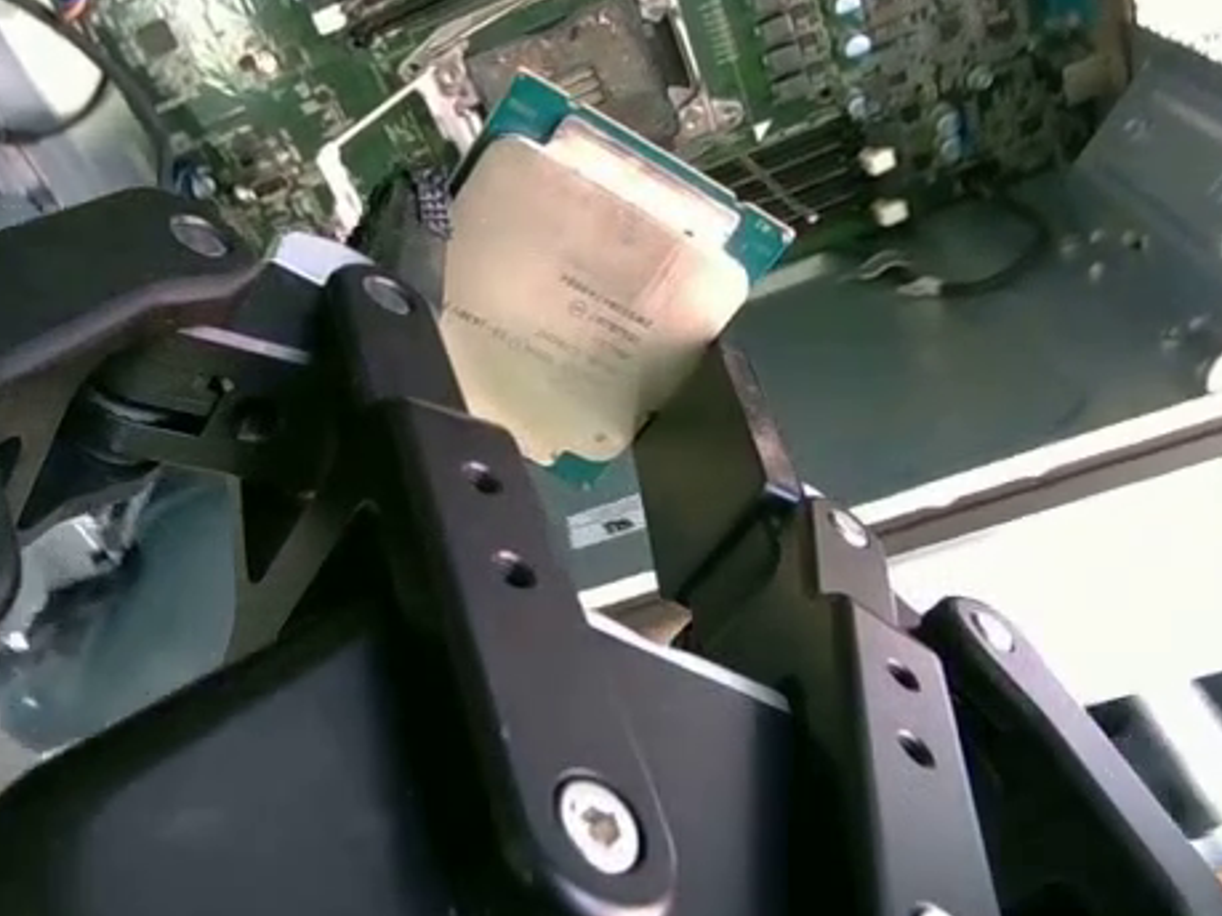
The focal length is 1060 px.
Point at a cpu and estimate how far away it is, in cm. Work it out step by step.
Position in the image: (589, 291)
Endpoints: (451, 210), (691, 363)
Size in pixels = √((691 - 451)² + (363 - 210)²) = 285 px
Actual size ≈ 4.2 cm
Depth = focal length × actual size / size in pixels = 1060 × 4.2 / 285 = 15.6 cm
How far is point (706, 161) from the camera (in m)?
0.373
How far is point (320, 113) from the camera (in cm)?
36.6
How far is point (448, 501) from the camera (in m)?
0.085
